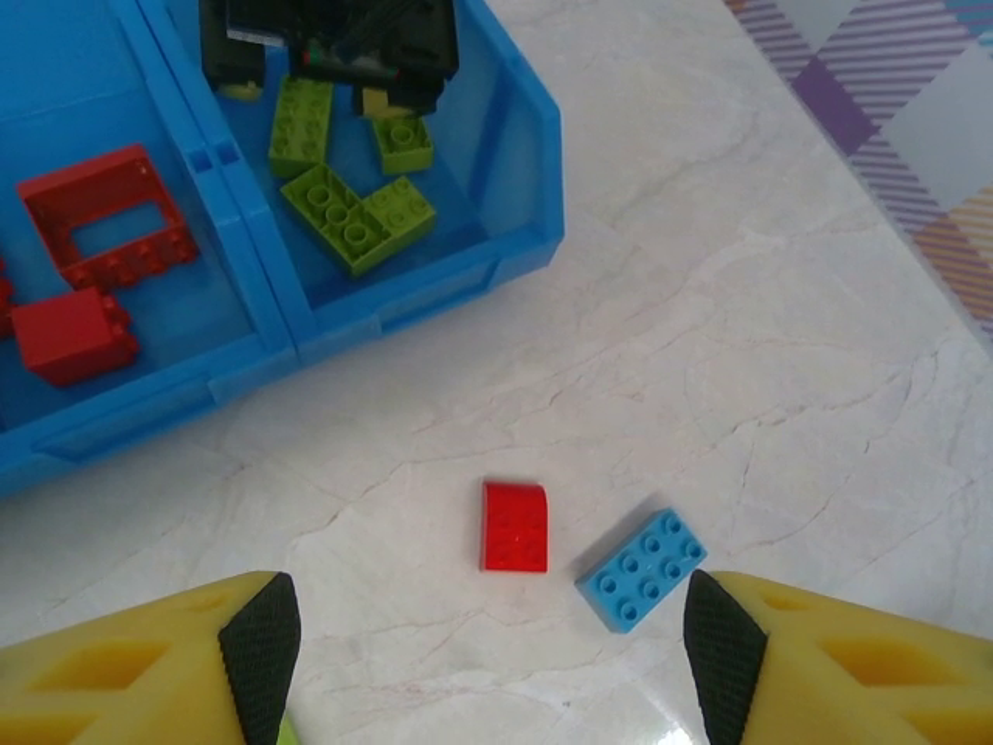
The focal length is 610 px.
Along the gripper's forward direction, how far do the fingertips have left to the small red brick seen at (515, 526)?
17.7 centimeters
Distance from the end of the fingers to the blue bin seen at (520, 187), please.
26.7 centimeters
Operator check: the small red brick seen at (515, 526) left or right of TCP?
right
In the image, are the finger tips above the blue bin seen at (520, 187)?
no
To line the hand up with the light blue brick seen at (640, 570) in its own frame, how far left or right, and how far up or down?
7.7 centimeters to the right; 15.2 centimeters down
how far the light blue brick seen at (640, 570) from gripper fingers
23.7 centimeters
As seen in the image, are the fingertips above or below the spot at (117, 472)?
below
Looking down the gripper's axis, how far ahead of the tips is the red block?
19.7 centimeters
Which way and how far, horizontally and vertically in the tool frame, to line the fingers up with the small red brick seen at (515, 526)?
1.4 centimeters to the right; 13.4 centimeters down
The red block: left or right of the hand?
left
